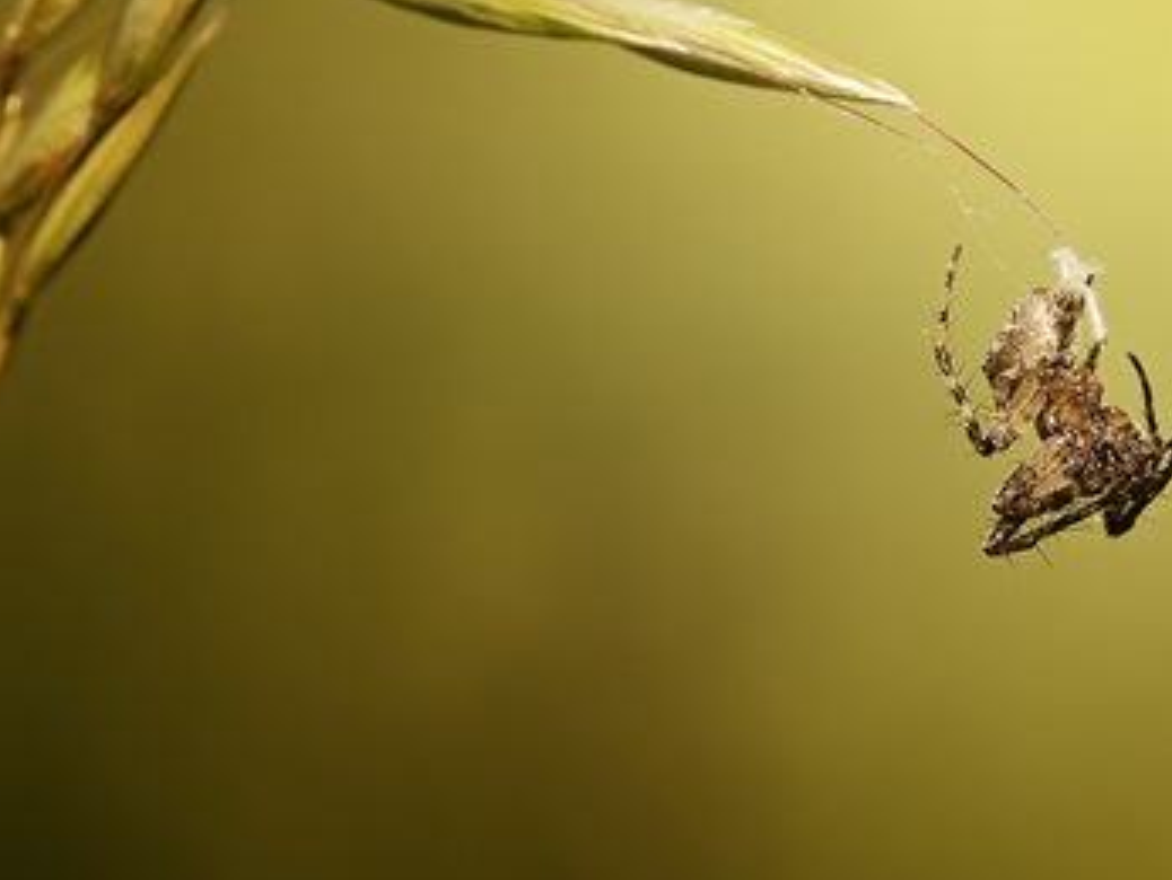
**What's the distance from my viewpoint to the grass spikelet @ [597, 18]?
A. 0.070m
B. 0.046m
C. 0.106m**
A

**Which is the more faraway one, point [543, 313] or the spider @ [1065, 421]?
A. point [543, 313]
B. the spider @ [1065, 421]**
A

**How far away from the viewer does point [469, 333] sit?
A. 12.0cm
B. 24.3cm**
A

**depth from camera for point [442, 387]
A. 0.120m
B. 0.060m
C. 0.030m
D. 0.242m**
A

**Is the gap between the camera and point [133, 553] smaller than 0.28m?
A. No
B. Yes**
B

